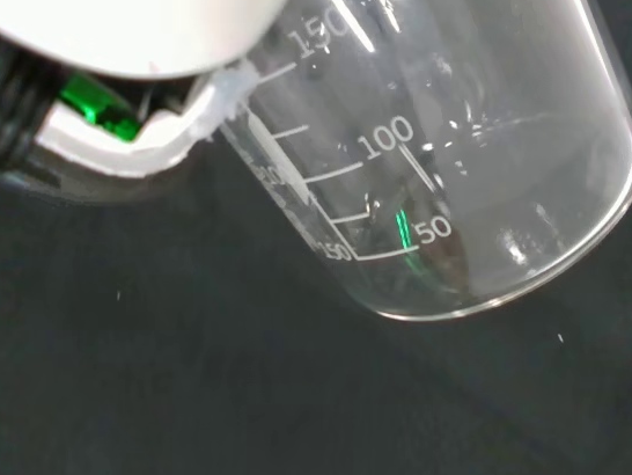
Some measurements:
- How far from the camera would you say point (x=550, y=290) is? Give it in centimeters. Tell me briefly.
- From the viewpoint of this photo, point (x=550, y=290) is 30.4cm away.
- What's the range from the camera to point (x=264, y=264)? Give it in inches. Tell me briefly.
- From the viewpoint of this photo, point (x=264, y=264) is 10.6in away.
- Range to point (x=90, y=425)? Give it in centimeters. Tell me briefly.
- The range from the camera to point (x=90, y=425) is 23.9cm.
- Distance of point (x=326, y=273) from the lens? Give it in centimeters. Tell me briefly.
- Measured from the camera, point (x=326, y=273) is 27.5cm away.
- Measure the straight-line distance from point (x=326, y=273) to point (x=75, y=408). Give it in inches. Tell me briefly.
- The straight-line distance between point (x=326, y=273) and point (x=75, y=408) is 4.0in.
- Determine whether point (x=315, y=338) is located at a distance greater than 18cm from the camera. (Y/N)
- Y.
